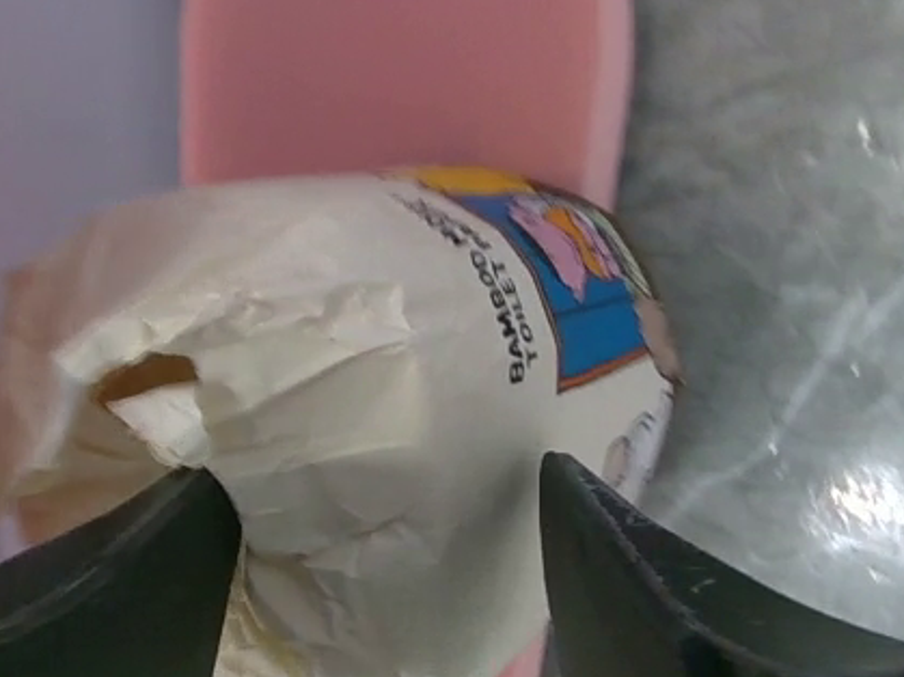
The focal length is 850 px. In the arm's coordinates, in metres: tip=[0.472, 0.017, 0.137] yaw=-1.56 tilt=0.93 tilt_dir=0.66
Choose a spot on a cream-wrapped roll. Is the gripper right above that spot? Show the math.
Cream-wrapped roll: pixel (372, 350)
Going straight down, the gripper lands at: (390, 465)
Gap right in the picture ≈ 0.012 m, after correcting for the viewing angle (in raw pixels, the point is left of the landing spot)
Gap up in the picture ≈ 0.025 m
Picture right, in the arm's axes = (cos(yaw), sin(yaw)) = (cos(-1.56), sin(-1.56)) = (0.011, -1.000)
Picture up, in the arm's axes = (-sin(yaw), cos(yaw)) = (1.000, 0.011)
Move = gap right · picture right + gap up · picture up = 0.012 · (0.011, -1.000) + 0.025 · (1.000, 0.011) = (0.025, -0.012) m
Goal = tip + move = (0.472, 0.017) + (0.025, -0.012) = (0.497, 0.005) m
Length of the move = √(0.025² + (-0.012)²) = 0.028 m
Lined up (within 0.02 m)? 0.028 ≥ 0.02, so no
